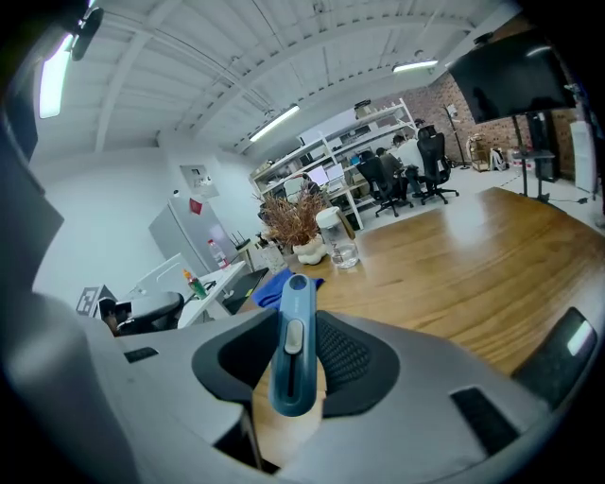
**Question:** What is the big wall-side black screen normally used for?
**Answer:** Displaying videos or presentations

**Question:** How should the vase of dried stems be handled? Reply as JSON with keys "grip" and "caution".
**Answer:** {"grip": "hold the vase body gently and keep it upright", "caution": "avoid brushing the brittle stems"}

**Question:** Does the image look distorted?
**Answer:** Yes, it has a strong fisheye distortion with dark, blurry edges.

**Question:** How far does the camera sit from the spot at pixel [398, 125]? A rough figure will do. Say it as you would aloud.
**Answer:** Two hundred eighteen centimetres

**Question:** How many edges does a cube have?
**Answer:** Twelve edges

